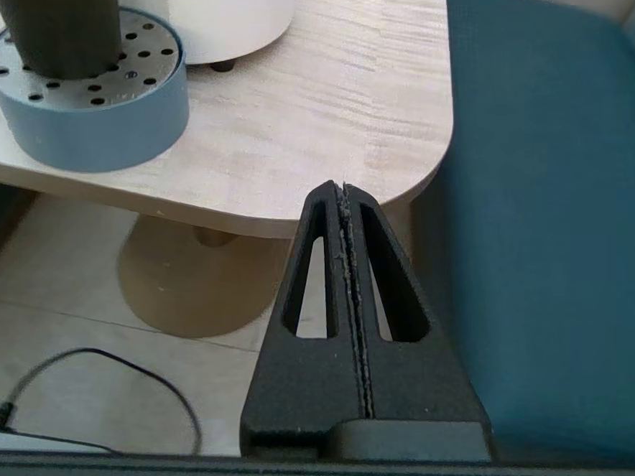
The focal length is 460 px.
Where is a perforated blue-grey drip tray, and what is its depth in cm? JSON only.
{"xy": [95, 125], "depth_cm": 26.9}
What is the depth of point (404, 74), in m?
0.408
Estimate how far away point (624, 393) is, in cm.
58.4
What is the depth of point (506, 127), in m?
0.881
